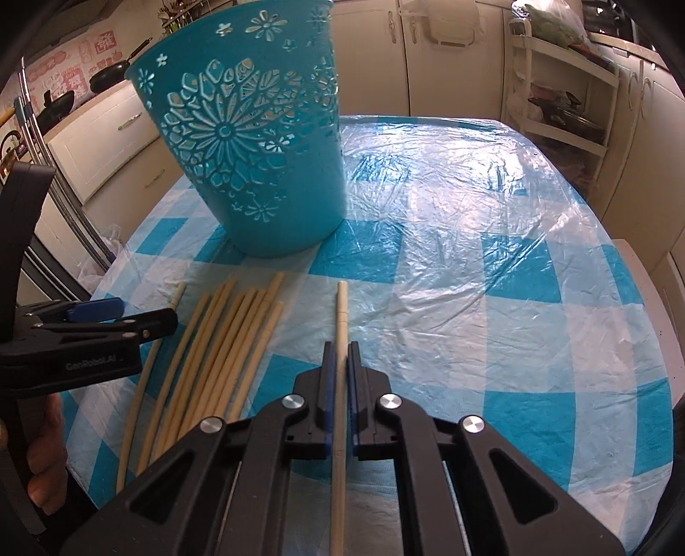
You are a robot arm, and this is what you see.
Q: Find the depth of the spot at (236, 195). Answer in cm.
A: 13.4 cm
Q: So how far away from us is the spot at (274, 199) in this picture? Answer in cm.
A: 14.2 cm
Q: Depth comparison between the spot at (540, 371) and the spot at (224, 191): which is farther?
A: the spot at (224, 191)
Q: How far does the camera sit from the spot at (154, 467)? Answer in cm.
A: 4.3 cm
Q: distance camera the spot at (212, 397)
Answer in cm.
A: 12.2 cm
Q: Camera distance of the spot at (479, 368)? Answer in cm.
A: 11.3 cm
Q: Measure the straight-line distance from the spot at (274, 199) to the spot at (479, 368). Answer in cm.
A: 14.2 cm
